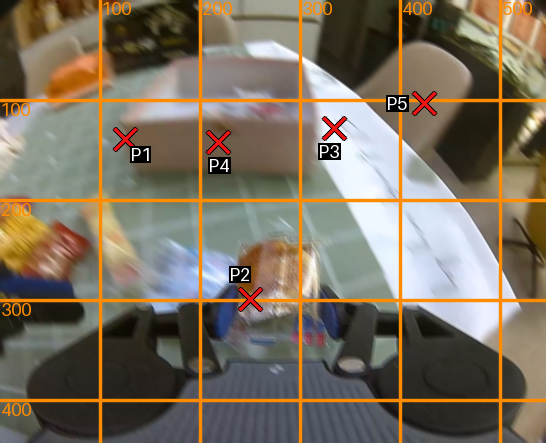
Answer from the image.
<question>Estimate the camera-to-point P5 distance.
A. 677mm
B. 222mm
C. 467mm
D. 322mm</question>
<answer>A. 677mm</answer>
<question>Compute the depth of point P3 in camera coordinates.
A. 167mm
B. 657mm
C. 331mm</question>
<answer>C. 331mm</answer>
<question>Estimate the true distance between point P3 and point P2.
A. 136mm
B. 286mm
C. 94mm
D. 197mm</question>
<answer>B. 286mm</answer>
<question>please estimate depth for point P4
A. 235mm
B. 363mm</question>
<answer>A. 235mm</answer>
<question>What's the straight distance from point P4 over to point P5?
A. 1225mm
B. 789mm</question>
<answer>B. 789mm</answer>
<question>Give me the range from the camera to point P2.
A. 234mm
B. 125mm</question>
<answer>B. 125mm</answer>
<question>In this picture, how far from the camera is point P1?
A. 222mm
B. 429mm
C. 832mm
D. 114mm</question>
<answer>A. 222mm</answer>
